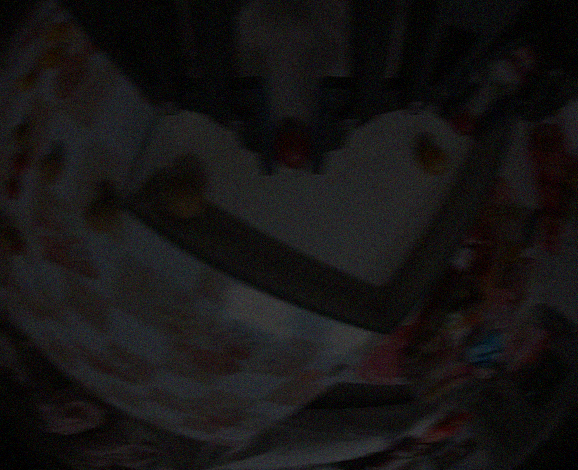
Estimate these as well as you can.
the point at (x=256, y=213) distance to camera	5.5 inches
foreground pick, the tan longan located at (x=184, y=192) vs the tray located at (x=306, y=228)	the tan longan
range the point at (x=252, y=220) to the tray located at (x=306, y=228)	1.4 inches
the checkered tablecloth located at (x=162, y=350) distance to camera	6.5 inches
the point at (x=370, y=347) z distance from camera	8.2 inches
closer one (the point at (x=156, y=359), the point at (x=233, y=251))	the point at (x=233, y=251)
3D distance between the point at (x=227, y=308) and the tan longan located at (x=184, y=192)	3.9 inches
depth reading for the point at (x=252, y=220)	5.5 inches
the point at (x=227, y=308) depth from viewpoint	6.4 inches
